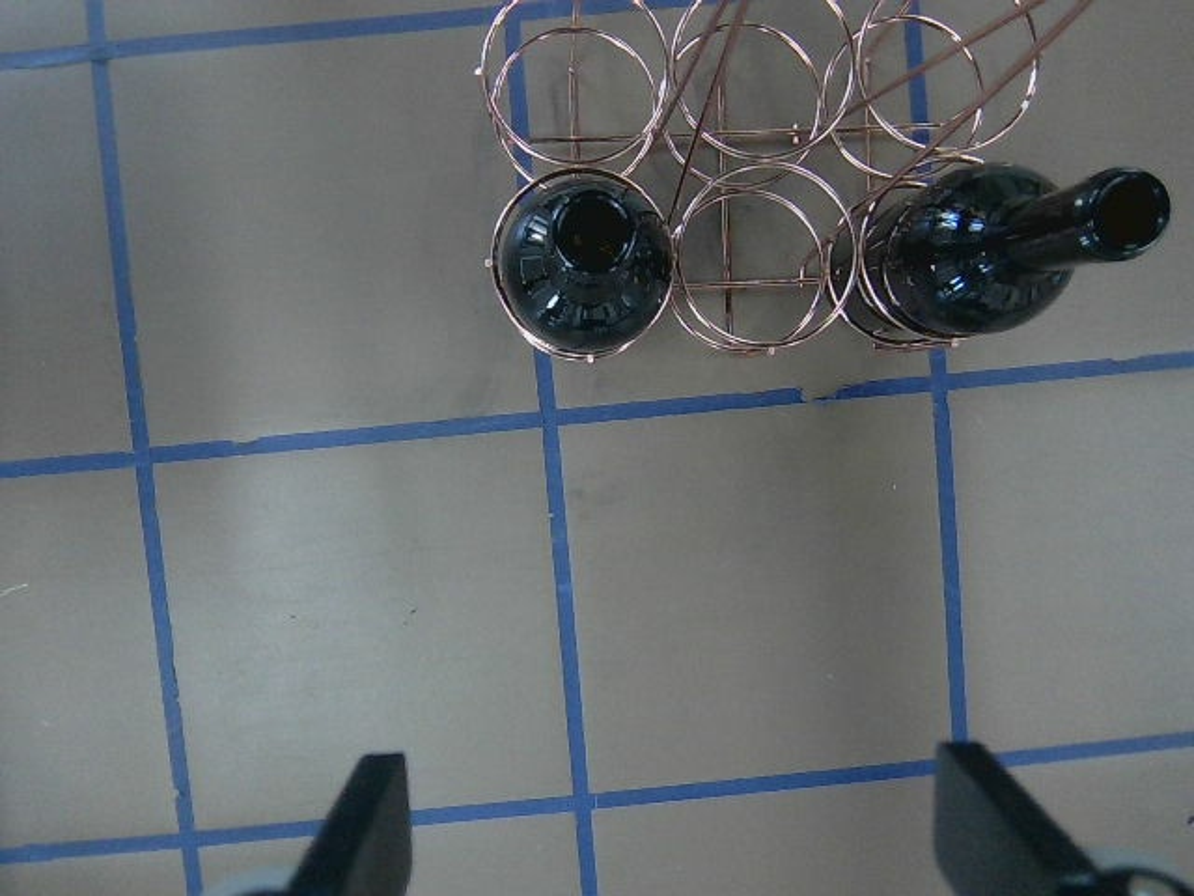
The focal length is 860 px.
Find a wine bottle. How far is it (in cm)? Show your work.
Location: (976, 252)
Endpoints: (977, 166), (1053, 297)
Span in the image = √((1053 - 977)² + (297 - 166)²) = 151 px
Physical span ≈ 6.2 cm
Distance from the camera = focal length × physical span / span in the image = 860 × 6.2 / 151 = 35.3 cm
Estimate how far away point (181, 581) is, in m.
0.52
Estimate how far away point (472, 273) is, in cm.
51.5
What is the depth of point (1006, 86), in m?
0.52
